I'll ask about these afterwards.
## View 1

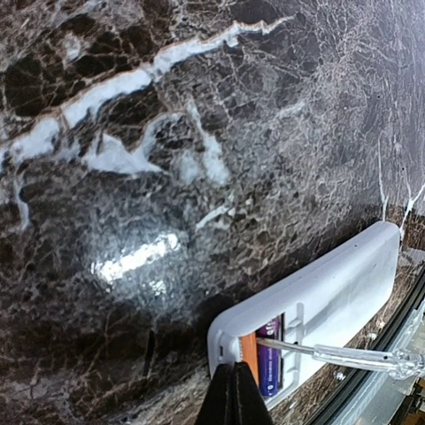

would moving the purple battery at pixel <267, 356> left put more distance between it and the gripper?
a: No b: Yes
a
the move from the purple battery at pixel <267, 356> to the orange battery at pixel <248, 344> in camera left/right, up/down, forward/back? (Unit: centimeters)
left by 0.8 cm; up by 0.8 cm; back by 0.7 cm
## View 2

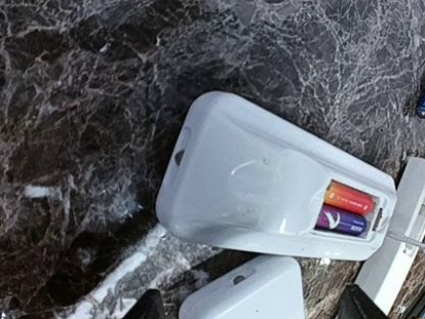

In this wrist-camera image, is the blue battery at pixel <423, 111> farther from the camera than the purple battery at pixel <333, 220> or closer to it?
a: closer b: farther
b
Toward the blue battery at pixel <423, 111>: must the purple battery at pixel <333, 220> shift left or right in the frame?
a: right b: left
a
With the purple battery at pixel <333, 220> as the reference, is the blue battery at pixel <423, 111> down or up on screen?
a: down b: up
b
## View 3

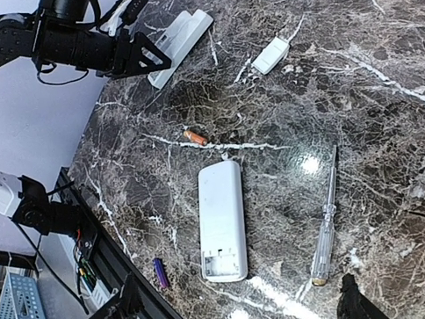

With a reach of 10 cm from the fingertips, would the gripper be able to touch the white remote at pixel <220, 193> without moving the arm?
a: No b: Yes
a
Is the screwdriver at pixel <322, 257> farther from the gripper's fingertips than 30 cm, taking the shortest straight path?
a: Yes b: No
b
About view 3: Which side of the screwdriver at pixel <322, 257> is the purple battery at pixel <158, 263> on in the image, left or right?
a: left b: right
a
